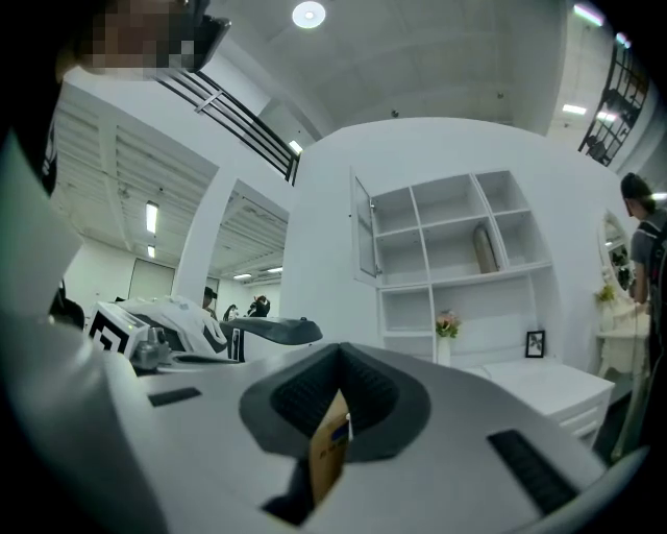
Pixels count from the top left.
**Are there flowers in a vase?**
Yes, there are.

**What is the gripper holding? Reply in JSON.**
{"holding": "thin, flat tan object"}

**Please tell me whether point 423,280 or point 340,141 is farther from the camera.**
Point 340,141.

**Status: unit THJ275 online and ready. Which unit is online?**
The unit online is THJ275.

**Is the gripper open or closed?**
The gripper is partly closed, with its jaws around a thin object.

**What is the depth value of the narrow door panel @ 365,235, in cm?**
81.2 centimetres.

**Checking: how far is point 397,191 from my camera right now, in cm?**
94.8 centimetres.

